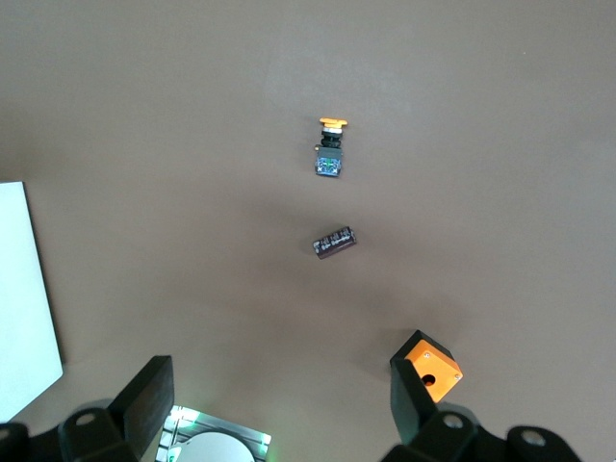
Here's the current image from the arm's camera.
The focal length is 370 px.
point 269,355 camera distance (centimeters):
64
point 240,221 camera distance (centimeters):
59
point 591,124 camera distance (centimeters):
51
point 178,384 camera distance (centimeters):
67
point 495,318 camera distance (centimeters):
59
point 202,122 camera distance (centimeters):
55
